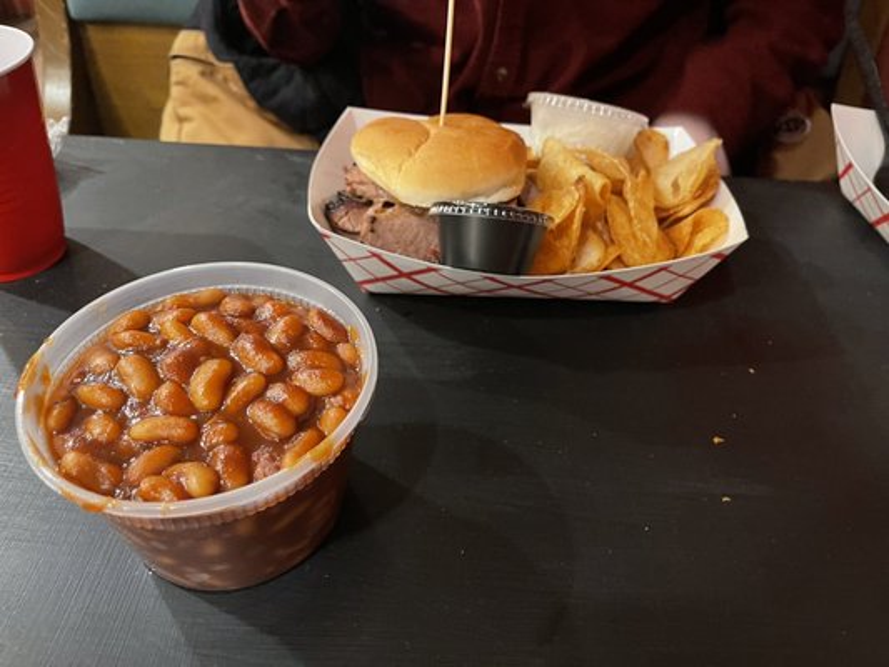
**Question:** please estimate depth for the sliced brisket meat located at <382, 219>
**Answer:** 559 mm

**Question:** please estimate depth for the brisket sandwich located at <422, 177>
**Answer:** 544 mm

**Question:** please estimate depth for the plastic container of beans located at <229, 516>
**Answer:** 412 mm

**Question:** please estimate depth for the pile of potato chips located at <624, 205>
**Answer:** 575 mm

